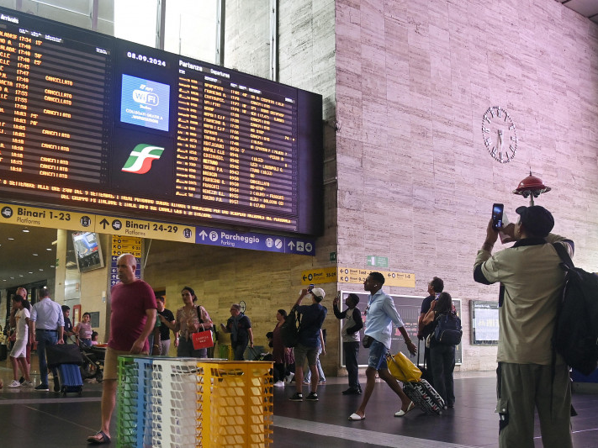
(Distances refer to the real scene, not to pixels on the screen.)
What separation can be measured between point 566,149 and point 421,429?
55.0 feet

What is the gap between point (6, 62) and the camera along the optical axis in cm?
1081

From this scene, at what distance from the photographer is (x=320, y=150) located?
587 inches

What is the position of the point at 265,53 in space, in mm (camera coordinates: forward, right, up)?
(17064, -894, 4543)

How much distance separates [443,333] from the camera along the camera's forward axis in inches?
317

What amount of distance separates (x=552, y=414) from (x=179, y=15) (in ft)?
45.8

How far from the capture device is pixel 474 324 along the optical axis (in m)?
16.8

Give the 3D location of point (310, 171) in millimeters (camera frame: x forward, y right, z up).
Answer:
(14623, 269, 1191)

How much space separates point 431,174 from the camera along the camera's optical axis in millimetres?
16633

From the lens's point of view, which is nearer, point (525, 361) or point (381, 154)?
point (525, 361)

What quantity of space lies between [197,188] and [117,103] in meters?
2.17

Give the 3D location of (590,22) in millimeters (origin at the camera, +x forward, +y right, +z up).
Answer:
(22629, 10384, 7183)

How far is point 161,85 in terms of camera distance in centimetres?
1254

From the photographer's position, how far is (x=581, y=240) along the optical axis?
20245mm

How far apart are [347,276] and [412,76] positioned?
18.9ft

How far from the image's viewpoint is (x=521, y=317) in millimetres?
3350

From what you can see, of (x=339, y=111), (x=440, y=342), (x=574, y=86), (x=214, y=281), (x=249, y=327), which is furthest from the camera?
(x=574, y=86)

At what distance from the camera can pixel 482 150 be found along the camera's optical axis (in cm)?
1798

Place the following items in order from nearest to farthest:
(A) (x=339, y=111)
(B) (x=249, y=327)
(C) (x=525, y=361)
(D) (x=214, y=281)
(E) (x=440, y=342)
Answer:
(C) (x=525, y=361) → (E) (x=440, y=342) → (B) (x=249, y=327) → (A) (x=339, y=111) → (D) (x=214, y=281)

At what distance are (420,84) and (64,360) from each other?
36.9ft

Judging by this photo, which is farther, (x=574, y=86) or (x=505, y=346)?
(x=574, y=86)

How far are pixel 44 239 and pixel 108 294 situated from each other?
700 cm

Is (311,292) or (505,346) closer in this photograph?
(505,346)
